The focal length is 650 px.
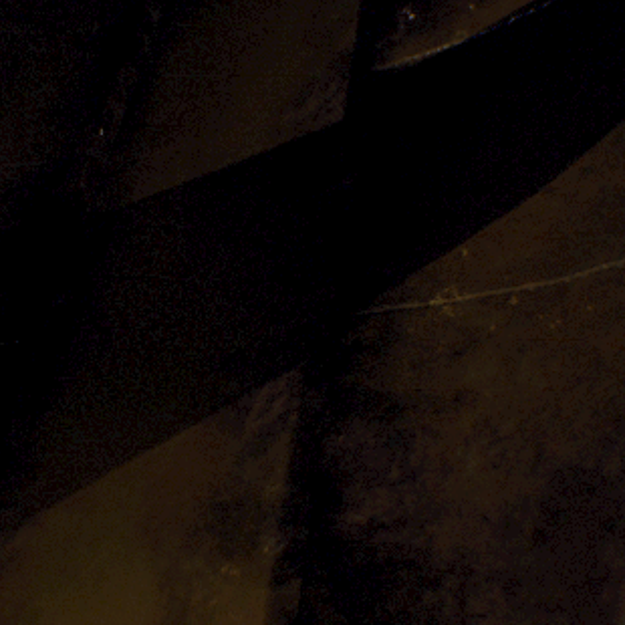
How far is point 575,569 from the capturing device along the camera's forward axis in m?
1.59

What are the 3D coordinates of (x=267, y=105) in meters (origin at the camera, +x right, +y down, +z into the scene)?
(-0.26, -1.06, 3.33)

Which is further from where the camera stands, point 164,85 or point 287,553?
point 164,85

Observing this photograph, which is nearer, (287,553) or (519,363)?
(519,363)

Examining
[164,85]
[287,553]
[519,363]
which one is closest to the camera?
[519,363]

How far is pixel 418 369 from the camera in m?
2.07

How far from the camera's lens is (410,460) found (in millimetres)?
1933

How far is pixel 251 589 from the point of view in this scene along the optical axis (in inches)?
80.6

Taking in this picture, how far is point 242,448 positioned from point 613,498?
1194 millimetres

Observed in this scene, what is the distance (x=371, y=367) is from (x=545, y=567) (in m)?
0.77

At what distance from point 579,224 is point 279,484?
1240 millimetres

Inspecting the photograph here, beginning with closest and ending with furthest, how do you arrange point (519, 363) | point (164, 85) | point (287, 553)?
point (519, 363) < point (287, 553) < point (164, 85)

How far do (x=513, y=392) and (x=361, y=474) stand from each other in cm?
49

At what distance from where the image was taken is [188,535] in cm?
223

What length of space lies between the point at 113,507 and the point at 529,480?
4.96 ft

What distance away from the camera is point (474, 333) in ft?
6.71

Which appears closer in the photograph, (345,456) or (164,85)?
(345,456)

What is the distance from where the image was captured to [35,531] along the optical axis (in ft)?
8.18

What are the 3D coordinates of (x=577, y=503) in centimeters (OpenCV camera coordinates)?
(62, 46, 166)

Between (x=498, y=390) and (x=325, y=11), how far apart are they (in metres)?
2.52

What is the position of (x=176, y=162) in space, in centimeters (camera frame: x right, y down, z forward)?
(-75, -80, 341)

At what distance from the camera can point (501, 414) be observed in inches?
73.8

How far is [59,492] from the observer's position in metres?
2.55
